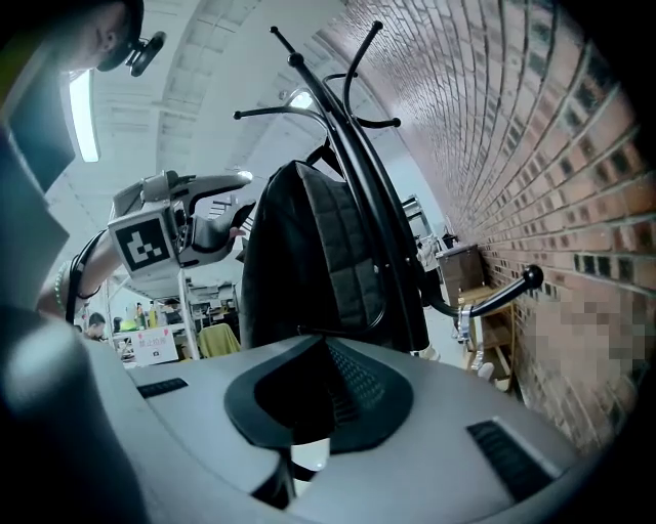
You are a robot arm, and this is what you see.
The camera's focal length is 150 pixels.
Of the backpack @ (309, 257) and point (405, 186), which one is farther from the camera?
point (405, 186)
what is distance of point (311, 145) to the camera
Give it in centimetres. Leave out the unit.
451
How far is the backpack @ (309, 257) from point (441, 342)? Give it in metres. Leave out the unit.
2.13
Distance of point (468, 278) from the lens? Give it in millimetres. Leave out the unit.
1166
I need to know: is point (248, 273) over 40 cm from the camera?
Nope.
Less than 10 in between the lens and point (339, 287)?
Yep.
